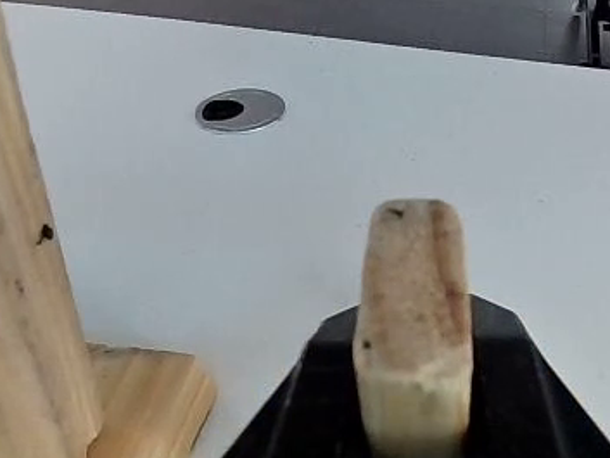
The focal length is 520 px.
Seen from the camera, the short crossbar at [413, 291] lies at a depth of 6.5 cm.
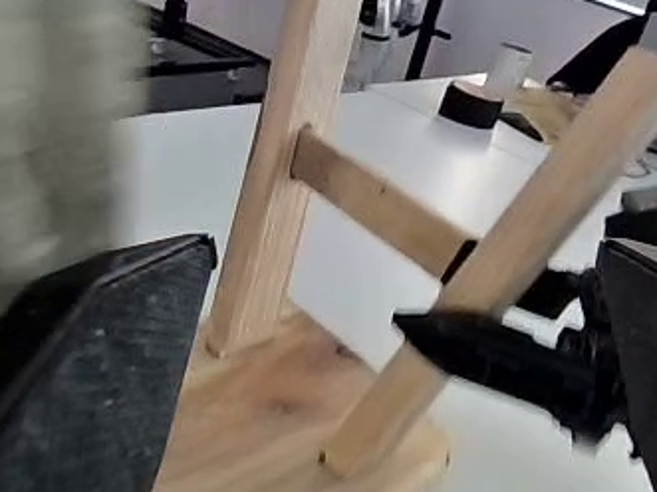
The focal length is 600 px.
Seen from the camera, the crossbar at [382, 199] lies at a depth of 27.1 cm.
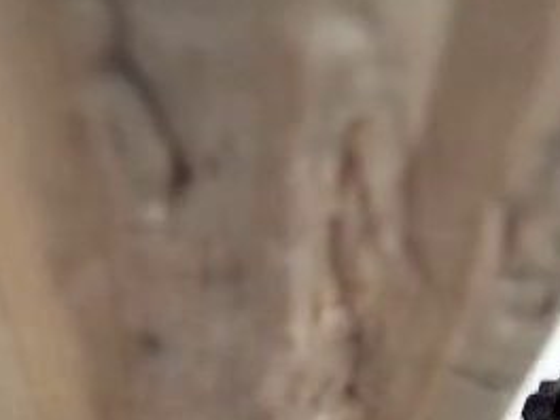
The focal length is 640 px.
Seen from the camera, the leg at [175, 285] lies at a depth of 4.3 cm.
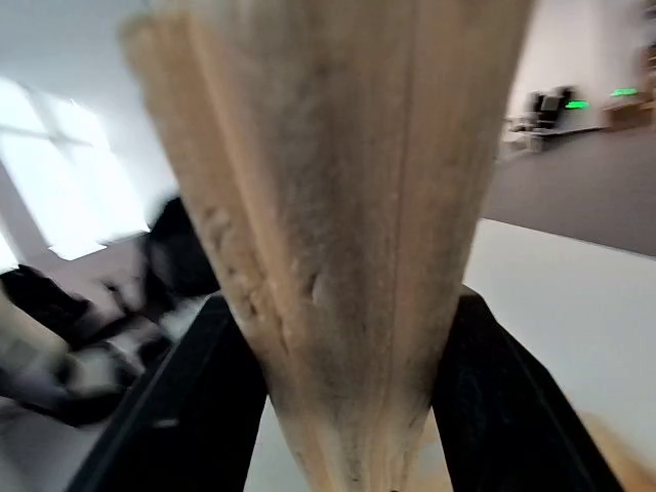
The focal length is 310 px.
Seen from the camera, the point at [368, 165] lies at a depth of 4.4 cm.
